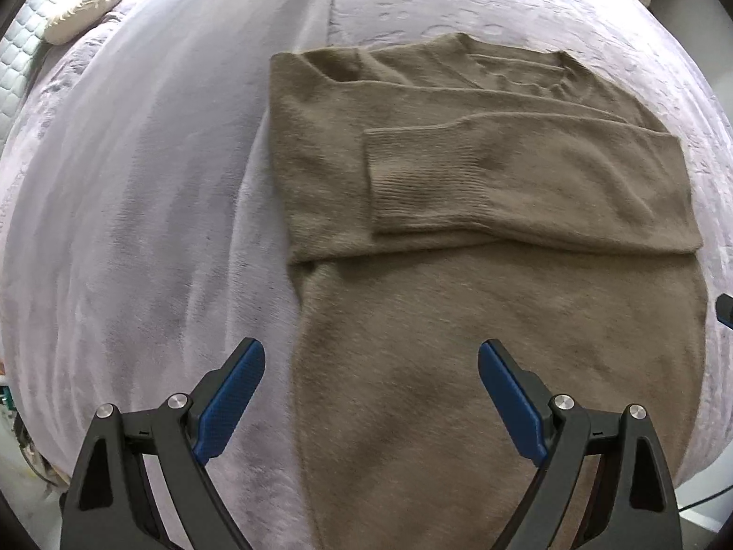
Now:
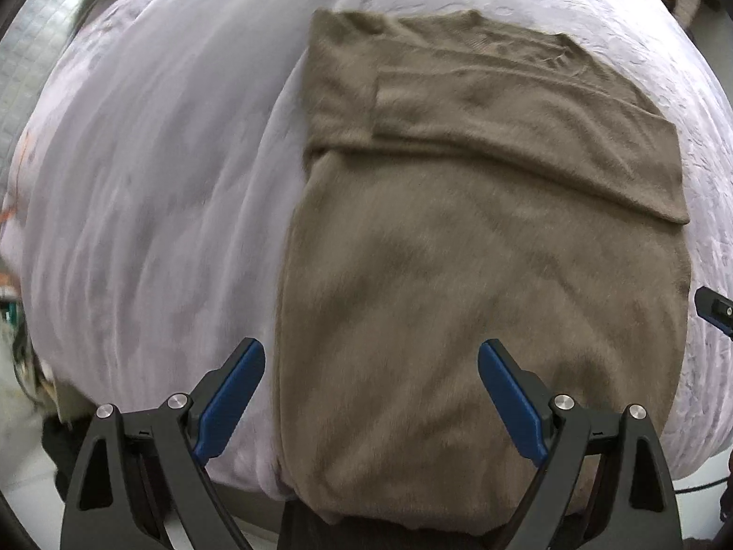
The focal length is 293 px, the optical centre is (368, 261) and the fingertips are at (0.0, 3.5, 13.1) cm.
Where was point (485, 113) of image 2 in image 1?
[505, 177]
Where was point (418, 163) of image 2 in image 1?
[432, 260]
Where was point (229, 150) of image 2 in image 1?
[195, 261]
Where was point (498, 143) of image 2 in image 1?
[523, 216]
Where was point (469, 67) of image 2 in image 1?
[474, 113]
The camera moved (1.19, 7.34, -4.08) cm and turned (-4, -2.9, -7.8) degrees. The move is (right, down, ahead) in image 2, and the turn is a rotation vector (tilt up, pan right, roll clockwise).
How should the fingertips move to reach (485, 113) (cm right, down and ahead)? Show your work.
Match in image 1: (505, 177)
Lens distortion: too large to triangulate
Depth ≈ 22.3 cm
Right of the camera ≈ 10.6 cm
Down from the camera ≈ -13.3 cm
From the fingertips = (right, down, depth) − fingertips = (10.6, -13.3, 22.3) − (0.0, 3.5, 13.1) = (10.6, -16.8, 9.2) cm
Is that point where the fingertips would close? no
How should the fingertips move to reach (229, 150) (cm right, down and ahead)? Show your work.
Match in image 1: (195, 261)
Lens distortion: too large to triangulate
Depth ≈ 23.0 cm
Right of the camera ≈ -12.6 cm
Down from the camera ≈ -10.0 cm
From the fingertips = (right, down, depth) − fingertips = (-12.6, -10.0, 23.0) − (0.0, 3.5, 13.1) = (-12.6, -13.5, 9.9) cm
Is that point where the fingertips would close? no
